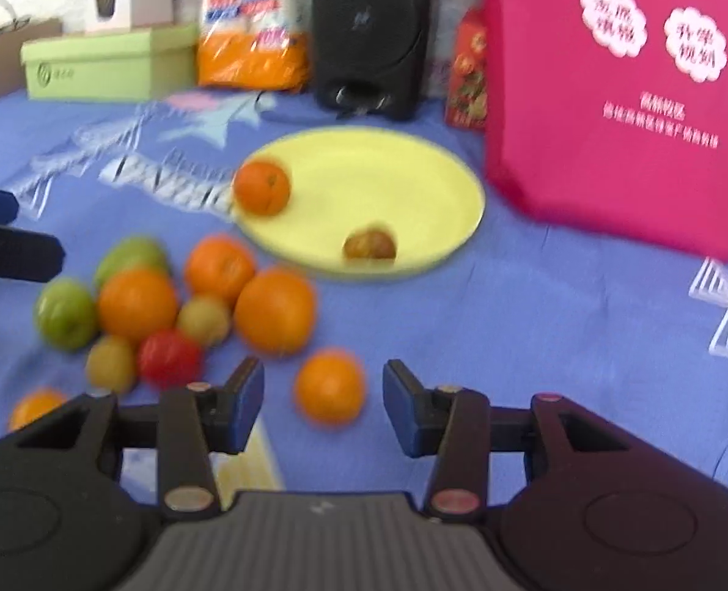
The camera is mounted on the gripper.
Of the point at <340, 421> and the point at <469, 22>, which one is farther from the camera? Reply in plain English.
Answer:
Of the point at <469, 22> and the point at <340, 421>, the one with the larger depth is the point at <469, 22>.
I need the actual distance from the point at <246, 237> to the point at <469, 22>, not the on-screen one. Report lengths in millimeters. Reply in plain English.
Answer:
The Euclidean distance from the point at <246, 237> to the point at <469, 22> measures 318 mm.
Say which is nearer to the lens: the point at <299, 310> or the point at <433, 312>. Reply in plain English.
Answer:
Between the point at <433, 312> and the point at <299, 310>, the nearer to the camera turns out to be the point at <299, 310>.
